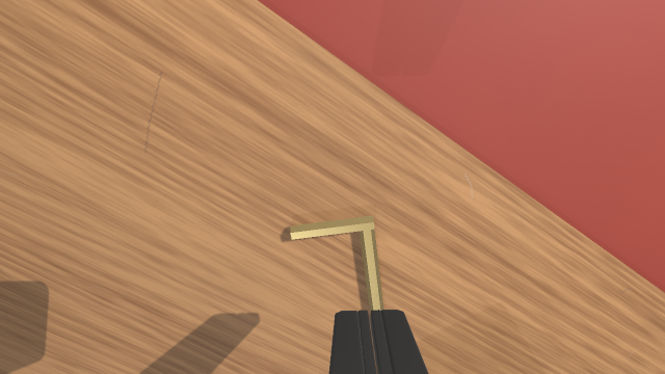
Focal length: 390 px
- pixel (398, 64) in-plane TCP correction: 1.3 cm right and 5.1 cm up.
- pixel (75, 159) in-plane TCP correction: 9.5 cm left and 2.0 cm up.
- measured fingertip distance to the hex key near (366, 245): 4.6 cm.
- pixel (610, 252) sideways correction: 9.9 cm right.
